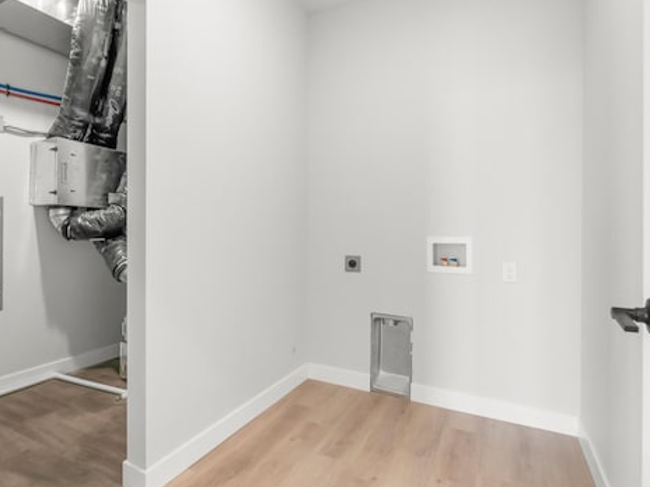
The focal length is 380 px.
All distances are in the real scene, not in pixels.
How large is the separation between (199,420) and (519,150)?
238 centimetres

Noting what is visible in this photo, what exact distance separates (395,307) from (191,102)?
1.83 m

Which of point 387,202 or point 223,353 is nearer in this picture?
point 223,353

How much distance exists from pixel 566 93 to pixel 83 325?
3.96 meters

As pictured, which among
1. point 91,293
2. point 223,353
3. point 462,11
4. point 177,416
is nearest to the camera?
point 177,416

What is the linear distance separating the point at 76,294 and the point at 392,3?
11.2ft

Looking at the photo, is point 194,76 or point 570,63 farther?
point 570,63

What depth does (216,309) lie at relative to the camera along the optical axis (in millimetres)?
2030

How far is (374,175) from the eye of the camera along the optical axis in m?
2.77

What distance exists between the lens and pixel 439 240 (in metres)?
2.56

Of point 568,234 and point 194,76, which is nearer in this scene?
point 194,76

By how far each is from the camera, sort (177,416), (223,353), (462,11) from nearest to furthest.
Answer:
(177,416) → (223,353) → (462,11)

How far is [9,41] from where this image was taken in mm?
2711

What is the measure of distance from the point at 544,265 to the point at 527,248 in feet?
0.43

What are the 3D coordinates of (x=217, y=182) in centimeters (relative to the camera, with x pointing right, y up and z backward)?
(-59, 33, -205)

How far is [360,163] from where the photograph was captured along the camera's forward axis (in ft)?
9.25

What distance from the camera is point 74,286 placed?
3142mm

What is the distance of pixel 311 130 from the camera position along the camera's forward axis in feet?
9.86

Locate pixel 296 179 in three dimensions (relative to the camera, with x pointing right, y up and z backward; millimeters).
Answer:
(-226, 475, -2861)

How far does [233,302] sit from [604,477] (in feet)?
6.30

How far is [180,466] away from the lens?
173 centimetres

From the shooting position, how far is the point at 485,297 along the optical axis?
2.44m

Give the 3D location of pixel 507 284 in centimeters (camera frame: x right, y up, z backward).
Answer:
(111, -26, -239)
